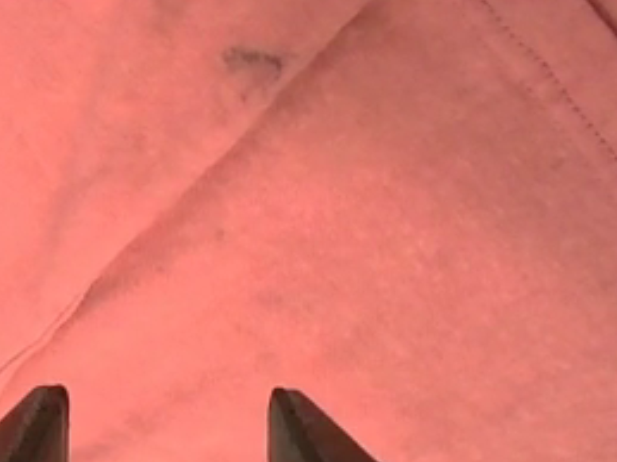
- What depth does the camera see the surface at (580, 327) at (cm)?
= 22.2
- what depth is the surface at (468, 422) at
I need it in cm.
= 24.6
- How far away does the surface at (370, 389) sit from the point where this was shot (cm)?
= 25.4
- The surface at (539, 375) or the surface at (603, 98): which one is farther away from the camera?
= surface at (539, 375)
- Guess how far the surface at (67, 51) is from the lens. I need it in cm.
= 23.9
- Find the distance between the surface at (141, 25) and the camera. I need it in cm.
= 22.5
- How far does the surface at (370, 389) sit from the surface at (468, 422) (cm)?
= 2.6
